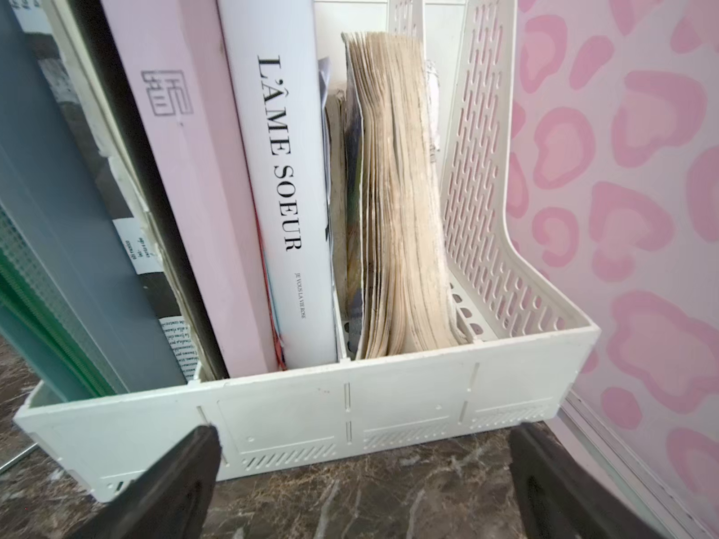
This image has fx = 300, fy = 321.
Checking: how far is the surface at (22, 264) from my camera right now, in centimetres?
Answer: 12.3 cm.
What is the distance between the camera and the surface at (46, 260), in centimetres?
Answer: 12.9 cm.
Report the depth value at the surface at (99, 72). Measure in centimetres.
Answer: 9.6 cm.
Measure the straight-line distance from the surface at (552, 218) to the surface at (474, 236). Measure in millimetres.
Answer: 80 mm.
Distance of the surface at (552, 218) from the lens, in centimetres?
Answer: 31.7 cm.
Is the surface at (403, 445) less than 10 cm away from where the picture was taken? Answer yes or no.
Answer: No.
